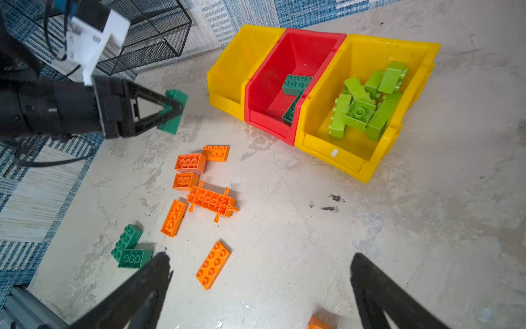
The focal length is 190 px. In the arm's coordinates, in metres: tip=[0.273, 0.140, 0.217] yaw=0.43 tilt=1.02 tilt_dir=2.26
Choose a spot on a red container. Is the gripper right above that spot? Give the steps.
Red container: at (302, 54)
Where the gripper would land: (313, 268)
Error right in the picture: about 0.036 m (measured parallel to the ground, though from here the point appears left of the landing spot)
Error up in the picture: about 0.354 m
Picture right, in the arm's axes = (cos(yaw), sin(yaw)) = (cos(0.43), sin(0.43)) = (0.909, 0.417)
Picture up, in the arm's axes = (-sin(yaw), cos(yaw)) = (-0.417, 0.909)
Move = error right * picture right + error up * picture up = 0.036 * (0.909, 0.417) + 0.354 * (-0.417, 0.909) = (-0.115, 0.337) m
Target = tip + move = (0.273, 0.140) + (-0.115, 0.337) = (0.158, 0.477) m
Length of the move = sqrt((-0.115)^2 + 0.337^2) = 0.356 m
Lined up (within 0.02 m)? 0.356 >= 0.02, so no
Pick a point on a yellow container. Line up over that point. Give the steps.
Yellow container: at (366, 54)
Where the gripper would land: (313, 268)
Error right in the picture: about 0.130 m
Error up in the picture: about 0.276 m
Picture right, in the arm's axes = (cos(yaw), sin(yaw)) = (cos(0.43), sin(0.43)) = (0.909, 0.417)
Picture up, in the arm's axes = (-sin(yaw), cos(yaw)) = (-0.417, 0.909)
Move = error right * picture right + error up * picture up = 0.130 * (0.909, 0.417) + 0.276 * (-0.417, 0.909) = (0.003, 0.305) m
Target = tip + move = (0.273, 0.140) + (0.003, 0.305) = (0.276, 0.445) m
Length of the move = sqrt(0.003^2 + 0.305^2) = 0.305 m
Lined up already (within 0.02 m)? 0.305 >= 0.02, so no
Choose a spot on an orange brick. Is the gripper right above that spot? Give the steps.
Orange brick: at (212, 265)
Where the gripper would land: (313, 268)
Error right in the picture: about -0.162 m
Error up in the picture: about 0.006 m
Picture right, in the arm's axes = (cos(yaw), sin(yaw)) = (cos(0.43), sin(0.43)) = (0.909, 0.417)
Picture up, in the arm's axes = (-sin(yaw), cos(yaw)) = (-0.417, 0.909)
Move = error right * picture right + error up * picture up = -0.162 * (0.909, 0.417) + 0.006 * (-0.417, 0.909) = (-0.150, -0.062) m
Target = tip + move = (0.273, 0.140) + (-0.150, -0.062) = (0.123, 0.078) m
Length of the move = sqrt((-0.150)^2 + (-0.062)^2) = 0.162 m
Lined up (within 0.02 m)? 0.162 >= 0.02, so no
